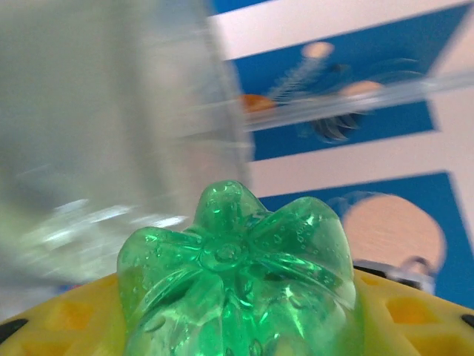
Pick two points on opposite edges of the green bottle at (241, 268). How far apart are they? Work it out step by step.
Actual size ≈ 6.4 cm
Endpoints: (118, 268), (352, 268)
Apparent size = 352 − 118 = 234 px
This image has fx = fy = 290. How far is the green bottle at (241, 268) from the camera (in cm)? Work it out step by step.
Depth = focal length × actual size / apparent size = 290 × 6.4 / 234 = 7.9 cm
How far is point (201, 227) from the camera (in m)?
0.087
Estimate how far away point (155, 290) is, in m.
0.073
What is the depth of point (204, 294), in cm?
7.1
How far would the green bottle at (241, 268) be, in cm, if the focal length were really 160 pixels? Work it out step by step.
Depth = focal length × actual size / apparent size = 160 × 6.4 / 234 = 4.4 cm
